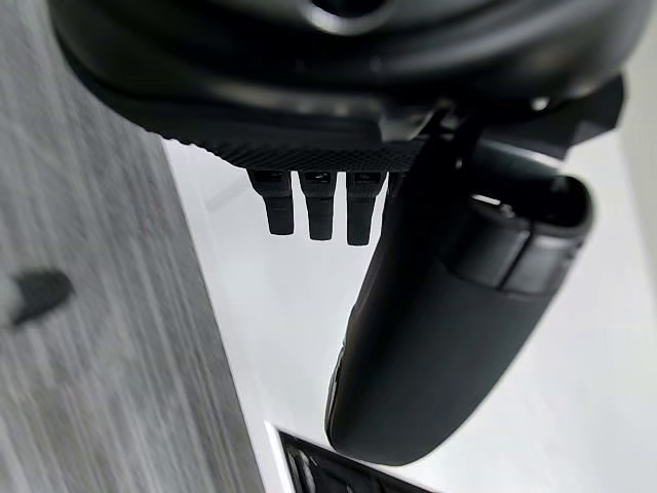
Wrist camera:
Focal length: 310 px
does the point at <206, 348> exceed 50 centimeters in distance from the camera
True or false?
true

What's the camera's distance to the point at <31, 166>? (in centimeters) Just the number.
48

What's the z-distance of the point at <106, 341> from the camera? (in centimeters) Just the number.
52

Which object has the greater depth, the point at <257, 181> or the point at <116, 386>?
point at <116, 386>

